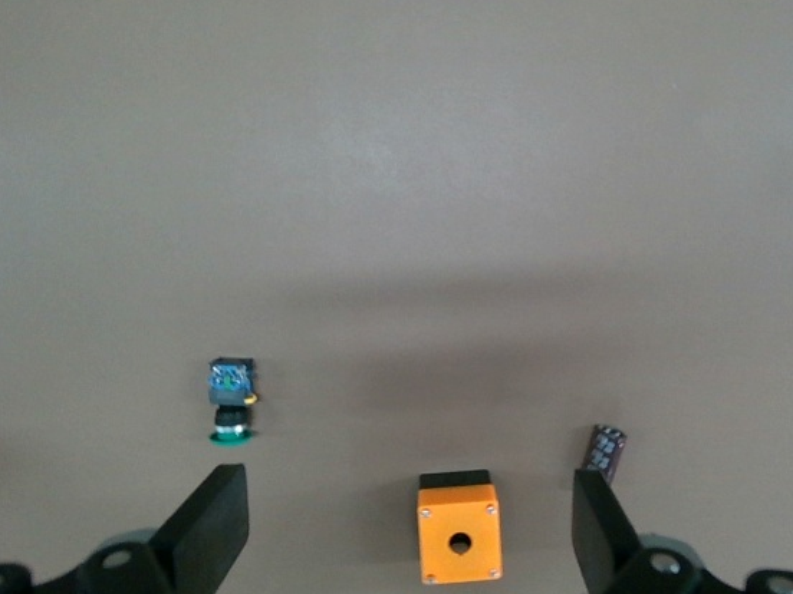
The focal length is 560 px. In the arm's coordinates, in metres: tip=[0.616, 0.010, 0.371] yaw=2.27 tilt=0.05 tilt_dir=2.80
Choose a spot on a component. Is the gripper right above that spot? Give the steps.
Component: at (456, 501)
Where the gripper would land: (421, 306)
Error right in the image: about 0.028 m
Error up in the image: about -0.173 m
Image right, in the arm's axes = (cos(yaw), sin(yaw)) = (cos(2.27), sin(2.27)) = (-0.644, 0.765)
Image up, in the arm's axes = (-sin(yaw), cos(yaw)) = (-0.765, -0.644)
Move = error right * image right + error up * image up = 0.028 * (-0.644, 0.765) + (-0.173) * (-0.765, -0.644) = (0.114, 0.133) m
Goal = tip + move = (0.616, 0.010) + (0.114, 0.133) = (0.730, 0.143) m
Distance to move = sqrt(0.114^2 + 0.133^2) = 0.175 m
Lined up (within 0.02 m)? 0.175 >= 0.02, so no
